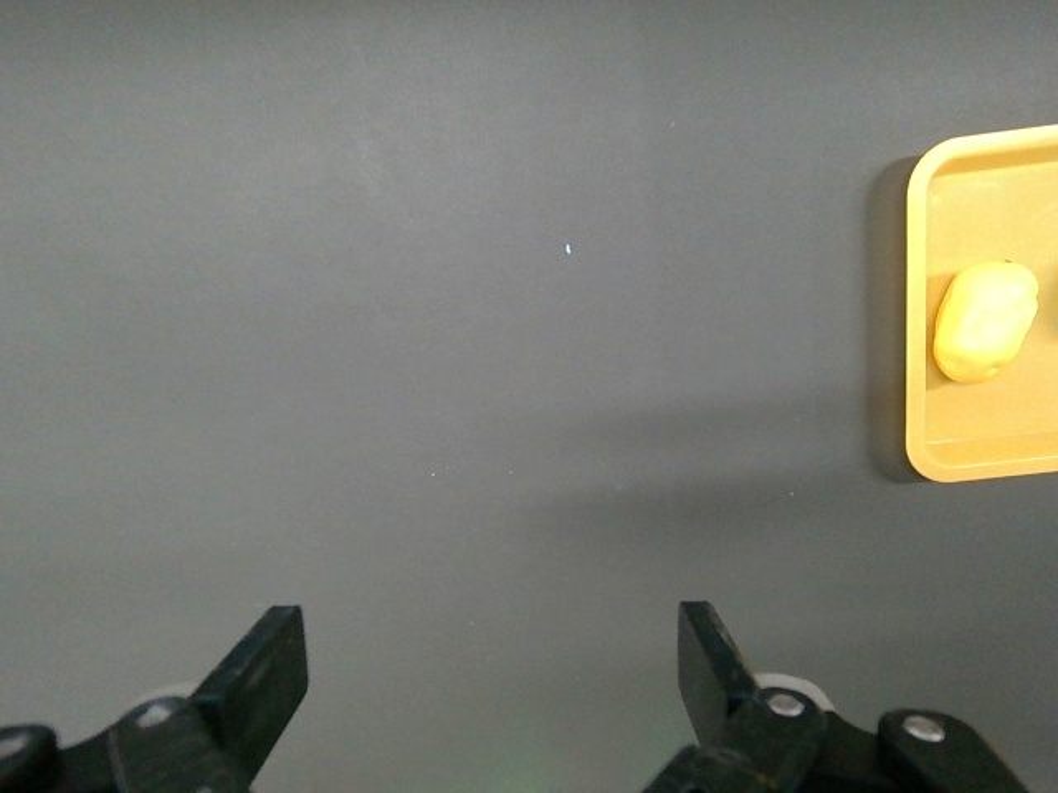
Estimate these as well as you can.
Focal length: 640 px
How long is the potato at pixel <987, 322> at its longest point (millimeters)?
90
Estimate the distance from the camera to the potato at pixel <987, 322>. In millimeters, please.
456
